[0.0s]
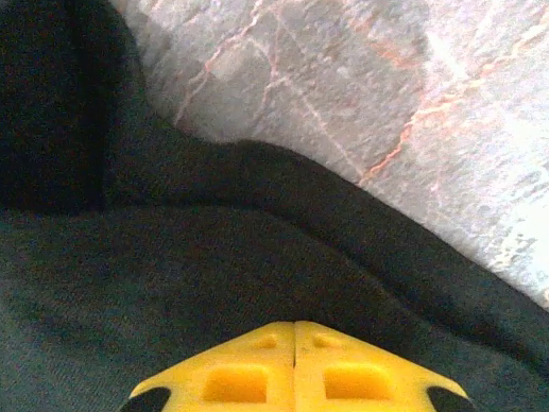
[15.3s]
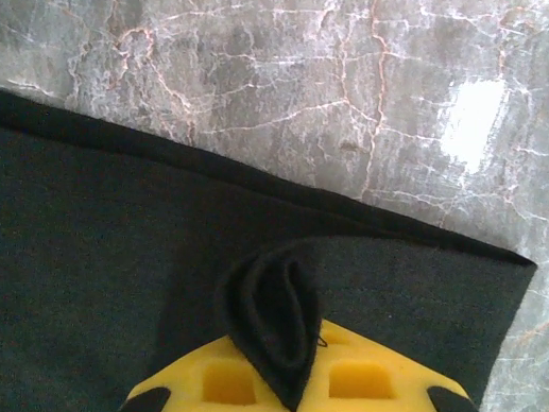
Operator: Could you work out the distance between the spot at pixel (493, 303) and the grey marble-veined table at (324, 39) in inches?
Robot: 4.1
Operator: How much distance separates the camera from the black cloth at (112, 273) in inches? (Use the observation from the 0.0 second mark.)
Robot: 3.5
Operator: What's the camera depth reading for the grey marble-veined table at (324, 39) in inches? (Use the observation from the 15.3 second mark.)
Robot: 4.5
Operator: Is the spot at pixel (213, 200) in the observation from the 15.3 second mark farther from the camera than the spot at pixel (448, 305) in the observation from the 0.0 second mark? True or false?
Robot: True
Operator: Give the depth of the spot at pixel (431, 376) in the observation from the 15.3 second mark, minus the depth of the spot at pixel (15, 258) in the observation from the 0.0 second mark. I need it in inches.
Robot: -0.8
